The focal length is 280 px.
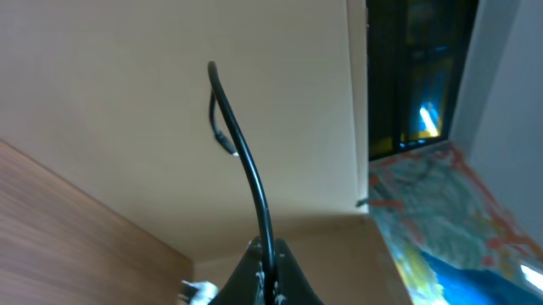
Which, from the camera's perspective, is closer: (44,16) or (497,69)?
(44,16)

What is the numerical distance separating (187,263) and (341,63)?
0.979 meters

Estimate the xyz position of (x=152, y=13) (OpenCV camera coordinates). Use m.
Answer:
(-0.190, -0.221, 0.433)

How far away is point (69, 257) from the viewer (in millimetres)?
650

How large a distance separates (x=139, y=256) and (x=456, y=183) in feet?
9.065

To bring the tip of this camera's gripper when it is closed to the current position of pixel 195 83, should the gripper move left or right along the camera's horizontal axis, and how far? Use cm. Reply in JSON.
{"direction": "left", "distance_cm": 14.8}

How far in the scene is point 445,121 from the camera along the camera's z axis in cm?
266.2

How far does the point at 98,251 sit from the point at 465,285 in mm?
2464

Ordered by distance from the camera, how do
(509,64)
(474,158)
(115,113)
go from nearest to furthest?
(115,113)
(509,64)
(474,158)

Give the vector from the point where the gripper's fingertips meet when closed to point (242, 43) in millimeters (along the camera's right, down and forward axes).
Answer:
(-52, -229, 392)

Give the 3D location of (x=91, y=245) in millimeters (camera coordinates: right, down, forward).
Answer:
(-475, 242, 715)

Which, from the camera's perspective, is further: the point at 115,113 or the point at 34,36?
the point at 115,113

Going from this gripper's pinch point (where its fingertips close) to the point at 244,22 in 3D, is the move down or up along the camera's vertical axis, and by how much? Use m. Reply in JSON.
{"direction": "up", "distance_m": 0.254}

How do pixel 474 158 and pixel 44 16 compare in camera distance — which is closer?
pixel 44 16

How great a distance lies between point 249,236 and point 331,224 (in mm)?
317

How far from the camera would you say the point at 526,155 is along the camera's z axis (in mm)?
1932

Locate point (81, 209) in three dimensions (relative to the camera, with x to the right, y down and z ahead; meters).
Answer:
(-0.503, 0.149, 0.720)

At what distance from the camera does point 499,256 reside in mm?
2115

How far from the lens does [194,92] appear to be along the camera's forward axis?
1.806 feet

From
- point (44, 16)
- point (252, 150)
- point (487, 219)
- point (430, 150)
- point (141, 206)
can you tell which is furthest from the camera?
point (430, 150)

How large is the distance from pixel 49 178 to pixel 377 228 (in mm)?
1028

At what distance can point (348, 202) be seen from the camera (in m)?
0.944

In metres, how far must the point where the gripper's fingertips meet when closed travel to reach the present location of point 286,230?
0.981

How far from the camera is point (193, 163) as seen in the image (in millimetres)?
705

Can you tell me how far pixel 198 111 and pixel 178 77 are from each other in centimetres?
8.7

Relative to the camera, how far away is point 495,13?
1.788 meters

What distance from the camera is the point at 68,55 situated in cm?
46.3
